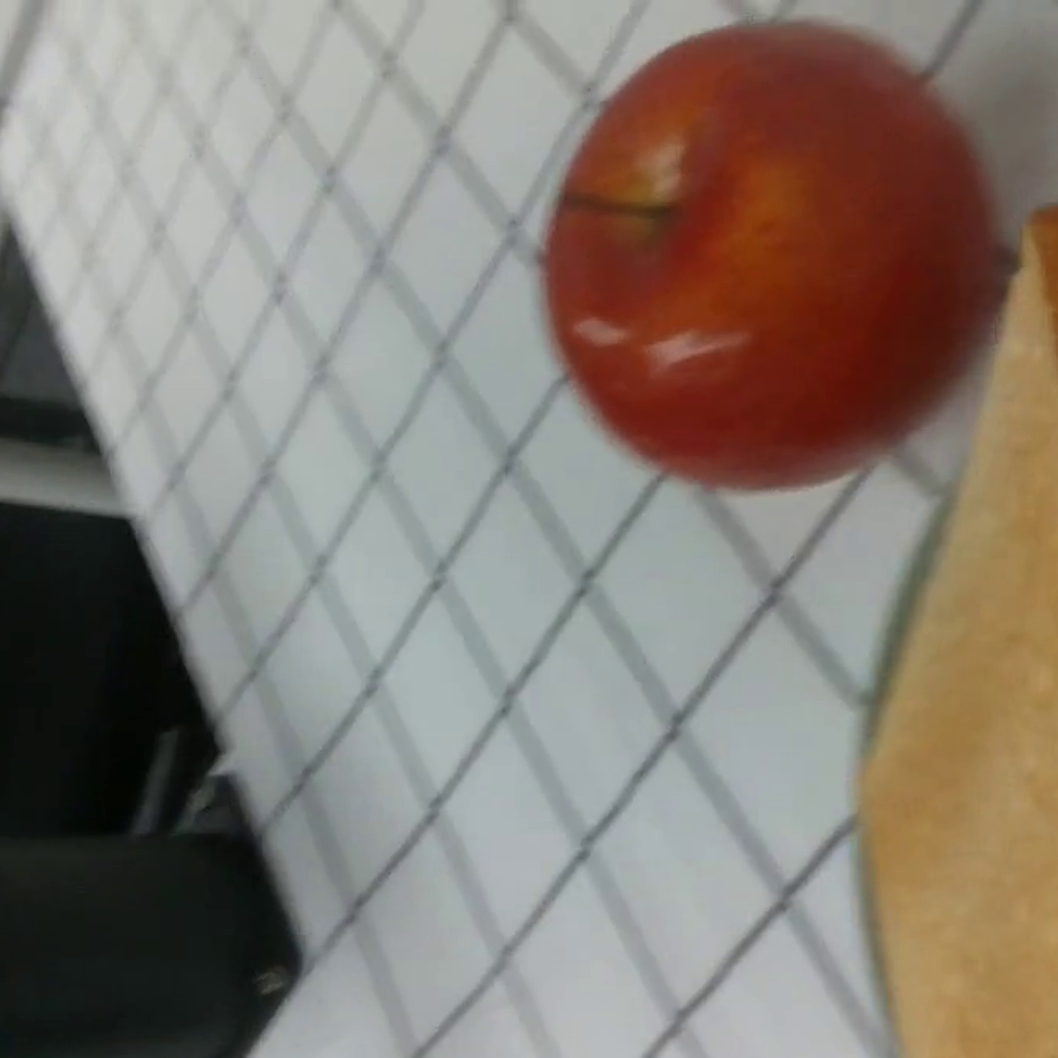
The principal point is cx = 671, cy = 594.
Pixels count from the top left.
**x, y, z in inches of the red apple relative to the camera (x right, y forward, z up)?**
(0.6, 9.1, 2.0)

